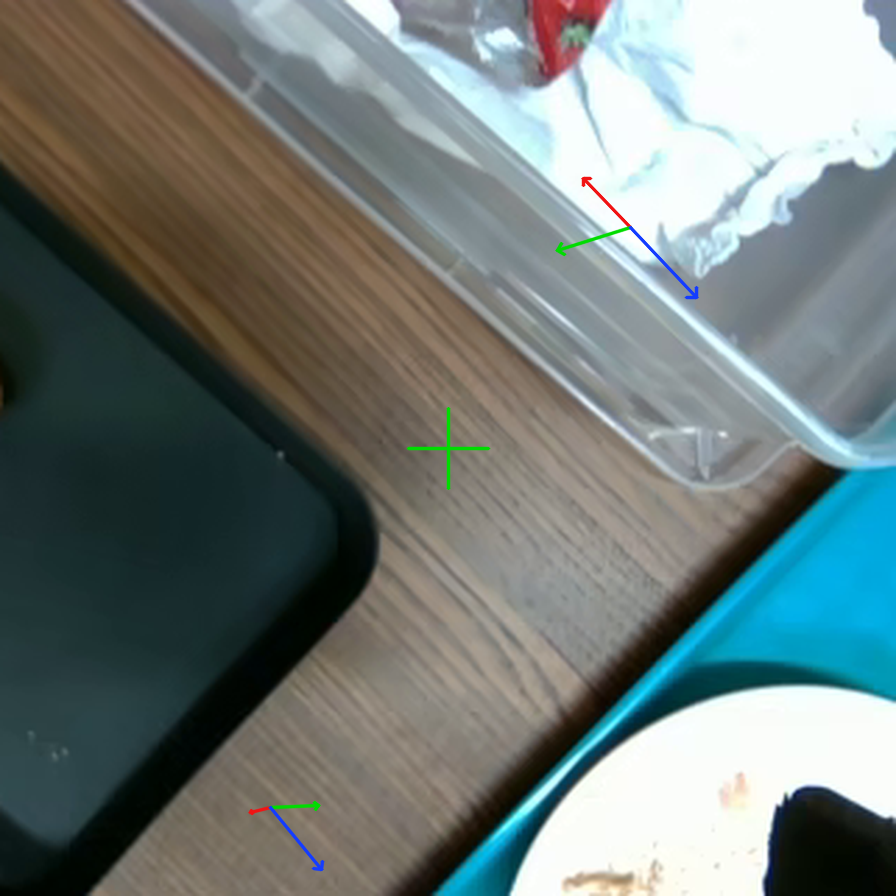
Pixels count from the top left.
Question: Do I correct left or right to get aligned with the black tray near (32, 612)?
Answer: Left!

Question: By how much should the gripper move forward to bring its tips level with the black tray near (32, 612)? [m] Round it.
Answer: About 0.18 meters, forward only.

